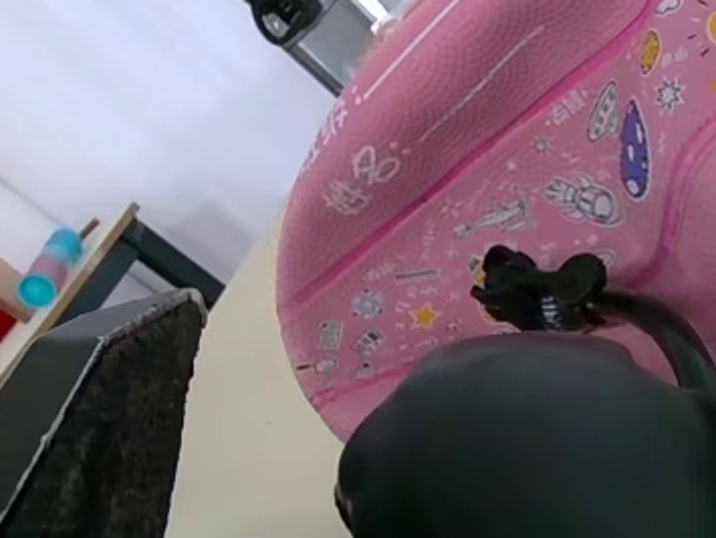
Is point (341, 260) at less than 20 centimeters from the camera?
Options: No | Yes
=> No
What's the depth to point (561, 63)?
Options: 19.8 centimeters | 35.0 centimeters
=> 19.8 centimeters
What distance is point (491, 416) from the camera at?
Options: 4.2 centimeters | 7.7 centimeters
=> 7.7 centimeters
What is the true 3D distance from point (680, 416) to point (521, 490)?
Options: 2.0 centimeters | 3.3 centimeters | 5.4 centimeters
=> 2.0 centimeters
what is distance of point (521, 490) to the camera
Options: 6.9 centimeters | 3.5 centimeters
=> 6.9 centimeters
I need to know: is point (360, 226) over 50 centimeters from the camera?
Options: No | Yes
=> No
